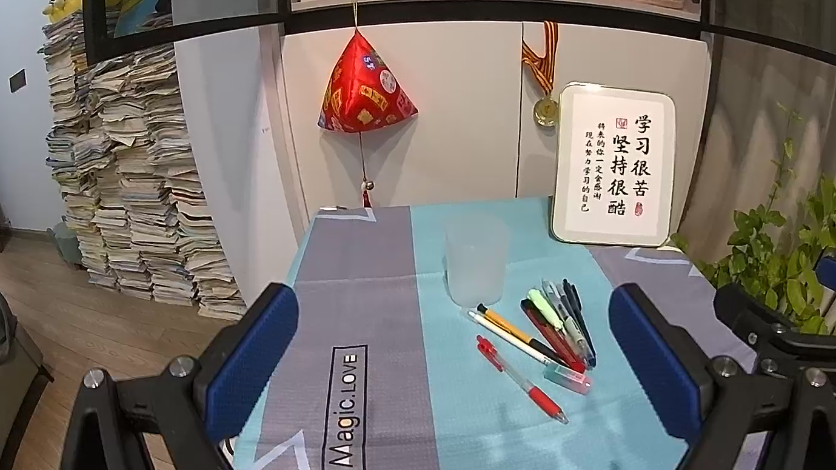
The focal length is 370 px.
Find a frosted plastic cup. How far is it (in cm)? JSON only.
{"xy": [471, 275], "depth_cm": 41.3}
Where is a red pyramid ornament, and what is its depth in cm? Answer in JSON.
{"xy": [363, 94], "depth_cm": 63.2}
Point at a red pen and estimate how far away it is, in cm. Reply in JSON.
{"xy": [548, 406], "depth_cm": 29.5}
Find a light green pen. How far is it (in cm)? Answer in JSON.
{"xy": [535, 294], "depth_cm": 42.7}
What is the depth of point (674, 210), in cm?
97.7
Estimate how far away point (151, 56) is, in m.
0.68
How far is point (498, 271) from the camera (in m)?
0.42
